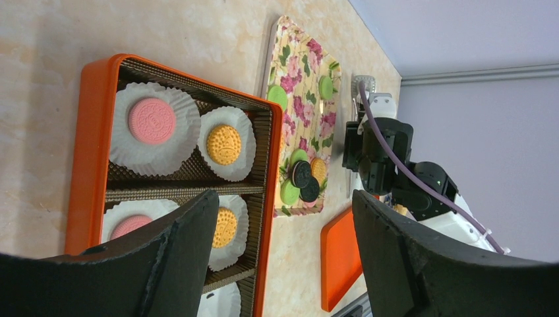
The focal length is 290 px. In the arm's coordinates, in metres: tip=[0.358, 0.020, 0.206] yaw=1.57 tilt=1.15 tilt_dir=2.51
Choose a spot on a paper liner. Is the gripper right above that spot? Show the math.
Paper liner: at (152, 160)
Where the gripper would land: (127, 173)
Error right in the picture ≈ 0.024 m
Error up in the picture ≈ 0.012 m
Picture right, in the arm's axes = (cos(yaw), sin(yaw)) = (cos(1.57), sin(1.57)) = (0.001, 1.000)
Picture up, in the arm's axes = (-sin(yaw), cos(yaw)) = (-1.000, 0.001)
Move = error right * picture right + error up * picture up = 0.024 * (0.001, 1.000) + 0.012 * (-1.000, 0.001) = (-0.012, 0.024) m
Goal = tip + move = (0.358, 0.020) + (-0.012, 0.024) = (0.346, 0.044) m
Distance to move = sqrt((-0.012)^2 + 0.024^2) = 0.027 m
Lined up (within 0.02 m)? 0.027 >= 0.02, so no
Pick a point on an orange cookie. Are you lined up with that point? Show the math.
Orange cookie: at (224, 138)
Where the gripper would land: (127, 173)
Error right in the picture ≈ 0.109 m
Error up in the picture ≈ 0.034 m
Picture right, in the arm's axes = (cos(yaw), sin(yaw)) = (cos(1.57), sin(1.57)) = (0.001, 1.000)
Picture up, in the arm's axes = (-sin(yaw), cos(yaw)) = (-1.000, 0.001)
Move = error right * picture right + error up * picture up = 0.109 * (0.001, 1.000) + 0.034 * (-1.000, 0.001) = (-0.034, 0.109) m
Goal = tip + move = (0.358, 0.020) + (-0.034, 0.109) = (0.324, 0.129) m
Distance to move = sqrt((-0.034)^2 + 0.109^2) = 0.114 m
Lined up (within 0.02 m)? 0.114 >= 0.02, so no
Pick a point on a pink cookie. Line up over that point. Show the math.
Pink cookie: at (152, 119)
Where the gripper would land: (127, 173)
Error right in the picture ≈ 0.022 m
Error up in the picture ≈ 0.051 m
Picture right, in the arm's axes = (cos(yaw), sin(yaw)) = (cos(1.57), sin(1.57)) = (0.001, 1.000)
Picture up, in the arm's axes = (-sin(yaw), cos(yaw)) = (-1.000, 0.001)
Move = error right * picture right + error up * picture up = 0.022 * (0.001, 1.000) + 0.051 * (-1.000, 0.001) = (-0.051, 0.022) m
Goal = tip + move = (0.358, 0.020) + (-0.051, 0.022) = (0.307, 0.042) m
Distance to move = sqrt((-0.051)^2 + 0.022^2) = 0.056 m
Lined up before the move (within 0.02 m)? 0.056 >= 0.02, so no
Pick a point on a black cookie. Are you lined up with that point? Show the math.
Black cookie: at (311, 191)
Where the gripper would land: (127, 173)
Error right in the picture ≈ 0.310 m
Error up in the picture ≈ -0.054 m
Picture right, in the arm's axes = (cos(yaw), sin(yaw)) = (cos(1.57), sin(1.57)) = (0.001, 1.000)
Picture up, in the arm's axes = (-sin(yaw), cos(yaw)) = (-1.000, 0.001)
Move = error right * picture right + error up * picture up = 0.310 * (0.001, 1.000) + (-0.054) * (-1.000, 0.001) = (0.054, 0.310) m
Goal = tip + move = (0.358, 0.020) + (0.054, 0.310) = (0.412, 0.330) m
Distance to move = sqrt(0.054^2 + 0.310^2) = 0.315 m
Lined up (within 0.02 m)? 0.315 >= 0.02, so no
